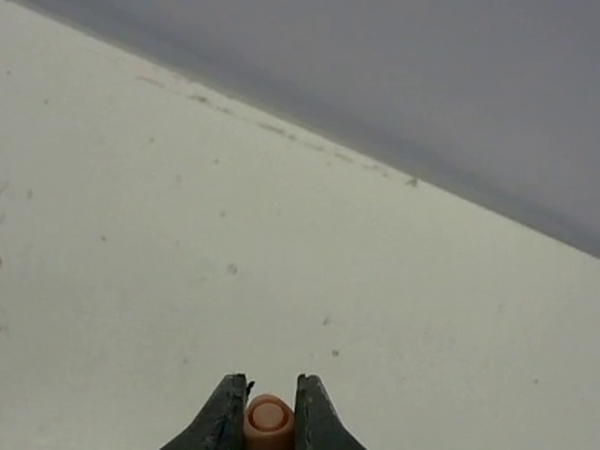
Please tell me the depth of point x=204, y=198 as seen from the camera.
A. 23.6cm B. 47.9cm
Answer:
B
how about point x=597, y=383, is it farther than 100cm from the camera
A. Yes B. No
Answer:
B
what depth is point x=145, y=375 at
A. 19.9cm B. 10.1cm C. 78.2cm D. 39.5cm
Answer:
D
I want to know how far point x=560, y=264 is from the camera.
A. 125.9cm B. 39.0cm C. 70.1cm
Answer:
C
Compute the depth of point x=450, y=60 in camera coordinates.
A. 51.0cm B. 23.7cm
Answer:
A
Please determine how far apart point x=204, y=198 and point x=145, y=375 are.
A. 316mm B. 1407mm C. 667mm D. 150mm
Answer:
D
